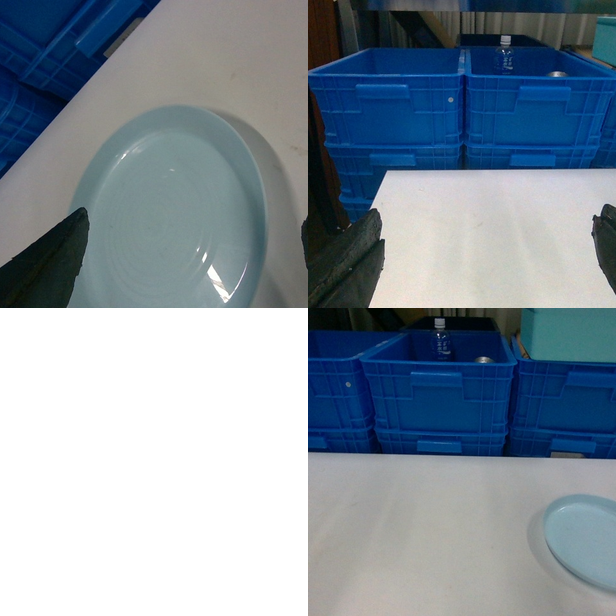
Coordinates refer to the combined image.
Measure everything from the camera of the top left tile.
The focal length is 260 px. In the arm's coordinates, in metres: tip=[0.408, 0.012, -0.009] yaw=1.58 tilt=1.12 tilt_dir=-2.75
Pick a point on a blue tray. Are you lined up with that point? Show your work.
Blue tray: pixel (167, 218)
Where the gripper would land, going straight down: (255, 239)
Error right in the picture ≈ -0.065 m
Error up in the picture ≈ 0.021 m
Picture right, in the arm's axes = (cos(yaw), sin(yaw)) = (cos(1.58), sin(1.58)) = (-0.009, 1.000)
Picture up, in the arm's axes = (-sin(yaw), cos(yaw)) = (-1.000, -0.009)
Move = error right · picture right + error up · picture up = -0.065 · (-0.009, 1.000) + 0.021 · (-1.000, -0.009) = (-0.020, -0.065) m
Goal = tip + move = (0.408, 0.012) + (-0.020, -0.065) = (0.388, -0.053) m
Length of the move = √((-0.020)² + (-0.065)²) = 0.068 m
Lined up (within 0.02 m)? 0.068 ≥ 0.02, so no
